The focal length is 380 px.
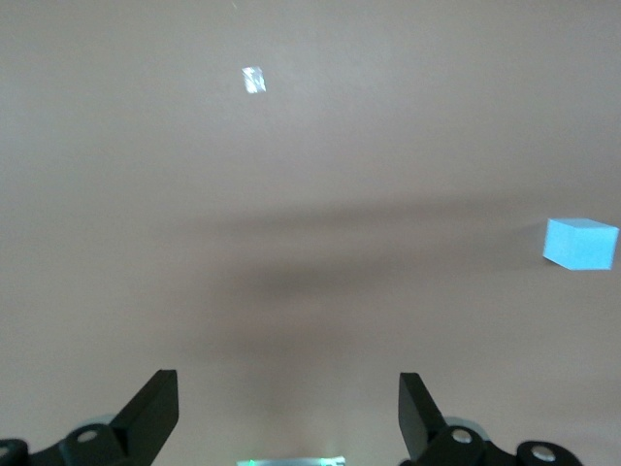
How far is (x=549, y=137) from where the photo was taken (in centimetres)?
52.9

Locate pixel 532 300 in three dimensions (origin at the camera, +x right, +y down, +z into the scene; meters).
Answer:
(0.350, 0.101, 0.597)

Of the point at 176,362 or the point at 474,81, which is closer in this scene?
the point at 474,81

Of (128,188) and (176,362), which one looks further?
(176,362)

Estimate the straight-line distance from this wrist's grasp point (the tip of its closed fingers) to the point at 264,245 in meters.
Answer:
0.413

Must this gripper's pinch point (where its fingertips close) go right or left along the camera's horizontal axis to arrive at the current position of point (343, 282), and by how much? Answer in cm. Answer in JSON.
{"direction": "right", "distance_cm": 5.6}

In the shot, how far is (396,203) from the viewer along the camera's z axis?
21.79 inches

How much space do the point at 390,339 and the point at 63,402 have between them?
22.41 inches

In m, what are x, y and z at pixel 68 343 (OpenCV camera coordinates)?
(-0.402, 0.174, 0.611)

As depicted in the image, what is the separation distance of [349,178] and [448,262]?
203 millimetres

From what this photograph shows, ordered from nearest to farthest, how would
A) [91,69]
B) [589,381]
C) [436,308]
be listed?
1. [91,69]
2. [436,308]
3. [589,381]

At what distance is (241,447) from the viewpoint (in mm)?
671

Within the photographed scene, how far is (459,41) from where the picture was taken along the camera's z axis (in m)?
0.495

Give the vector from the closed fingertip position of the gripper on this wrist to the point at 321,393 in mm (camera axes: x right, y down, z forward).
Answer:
(24, 205, 477)

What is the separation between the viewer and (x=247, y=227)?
561 mm

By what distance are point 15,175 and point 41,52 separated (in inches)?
6.90

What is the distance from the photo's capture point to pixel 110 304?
593 millimetres

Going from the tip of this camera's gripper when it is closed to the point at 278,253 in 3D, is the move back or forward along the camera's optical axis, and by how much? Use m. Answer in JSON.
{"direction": "forward", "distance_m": 0.408}

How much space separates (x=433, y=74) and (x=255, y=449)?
0.681 metres

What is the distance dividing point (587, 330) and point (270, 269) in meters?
0.528

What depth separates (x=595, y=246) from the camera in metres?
0.518

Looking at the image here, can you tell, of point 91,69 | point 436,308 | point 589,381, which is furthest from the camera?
point 589,381

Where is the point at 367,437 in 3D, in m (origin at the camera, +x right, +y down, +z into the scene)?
(0.096, 0.357, 0.667)

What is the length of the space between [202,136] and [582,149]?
0.542 meters

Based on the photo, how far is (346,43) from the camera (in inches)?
19.49

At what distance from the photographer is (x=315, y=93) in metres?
0.512
